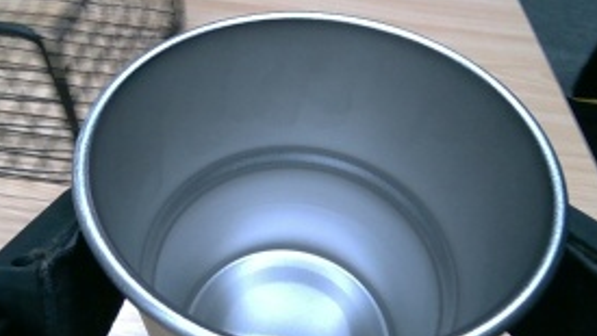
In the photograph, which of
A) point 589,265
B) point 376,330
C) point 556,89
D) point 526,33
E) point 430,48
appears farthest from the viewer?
point 526,33

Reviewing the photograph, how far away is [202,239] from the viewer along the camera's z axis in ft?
0.368

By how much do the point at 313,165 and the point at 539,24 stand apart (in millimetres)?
1831

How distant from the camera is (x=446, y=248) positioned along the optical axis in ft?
0.326

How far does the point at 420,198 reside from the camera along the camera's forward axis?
10.4 centimetres

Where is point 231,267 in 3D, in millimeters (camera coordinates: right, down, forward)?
(-18, 27, 123)

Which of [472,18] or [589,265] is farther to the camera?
[472,18]

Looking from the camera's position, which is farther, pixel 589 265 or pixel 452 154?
pixel 452 154

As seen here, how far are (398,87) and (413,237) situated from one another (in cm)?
3.3

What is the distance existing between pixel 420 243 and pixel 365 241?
1.6 cm

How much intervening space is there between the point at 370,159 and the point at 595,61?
1.319 m

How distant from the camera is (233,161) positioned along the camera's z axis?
4.21 inches

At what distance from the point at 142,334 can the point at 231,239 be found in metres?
0.065

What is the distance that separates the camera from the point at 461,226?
0.096 m

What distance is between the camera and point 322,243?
125 millimetres

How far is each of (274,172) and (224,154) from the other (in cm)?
1.5

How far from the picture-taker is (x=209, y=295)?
117 millimetres

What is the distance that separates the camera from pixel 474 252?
0.300ft

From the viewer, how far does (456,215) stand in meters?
0.097

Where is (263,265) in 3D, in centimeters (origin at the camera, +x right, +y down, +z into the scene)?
(-0.9, 2.6, 12.5)

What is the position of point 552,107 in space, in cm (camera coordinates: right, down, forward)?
(13.9, -3.3, 27.1)

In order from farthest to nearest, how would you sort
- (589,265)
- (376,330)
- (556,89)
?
(556,89) > (376,330) > (589,265)

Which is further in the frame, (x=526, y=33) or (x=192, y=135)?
(x=526, y=33)
